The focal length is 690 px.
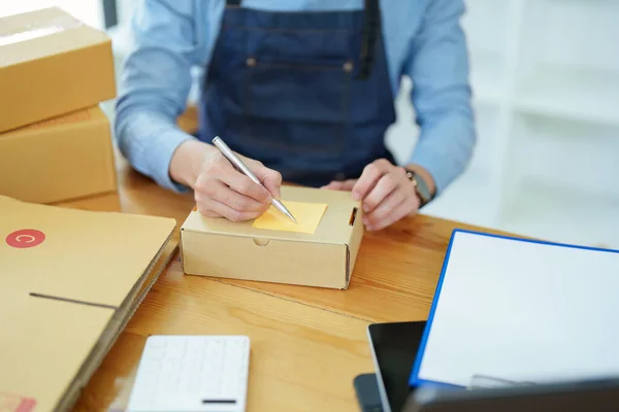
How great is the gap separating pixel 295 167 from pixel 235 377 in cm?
71

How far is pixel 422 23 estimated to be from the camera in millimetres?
1287

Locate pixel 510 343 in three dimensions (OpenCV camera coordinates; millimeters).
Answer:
(200, 137, 689)

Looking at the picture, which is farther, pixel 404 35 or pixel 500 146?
pixel 500 146

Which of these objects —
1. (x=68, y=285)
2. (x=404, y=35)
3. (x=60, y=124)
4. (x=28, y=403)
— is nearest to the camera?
(x=28, y=403)

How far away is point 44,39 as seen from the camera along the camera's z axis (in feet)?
3.18

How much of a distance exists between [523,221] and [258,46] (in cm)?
128

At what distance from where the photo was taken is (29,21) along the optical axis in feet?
3.40

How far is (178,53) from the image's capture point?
124 cm

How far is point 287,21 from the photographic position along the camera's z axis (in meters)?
1.23

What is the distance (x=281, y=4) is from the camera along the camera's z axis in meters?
1.22

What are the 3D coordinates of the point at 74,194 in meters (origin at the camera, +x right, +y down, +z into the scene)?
(-0.34, -0.02, 1.01)

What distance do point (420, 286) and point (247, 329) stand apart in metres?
0.23

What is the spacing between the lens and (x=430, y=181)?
118 centimetres

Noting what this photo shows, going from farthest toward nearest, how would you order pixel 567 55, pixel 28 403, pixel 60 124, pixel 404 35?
pixel 567 55 > pixel 404 35 > pixel 60 124 > pixel 28 403

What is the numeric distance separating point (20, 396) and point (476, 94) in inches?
63.6

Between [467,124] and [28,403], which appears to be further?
[467,124]

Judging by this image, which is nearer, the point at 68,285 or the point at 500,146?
the point at 68,285

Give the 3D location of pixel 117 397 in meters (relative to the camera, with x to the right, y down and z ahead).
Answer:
(-0.19, 0.19, 0.68)

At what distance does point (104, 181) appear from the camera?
102 centimetres

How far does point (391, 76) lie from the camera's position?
4.38 feet

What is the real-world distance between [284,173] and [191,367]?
0.70m

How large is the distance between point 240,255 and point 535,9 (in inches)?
54.9
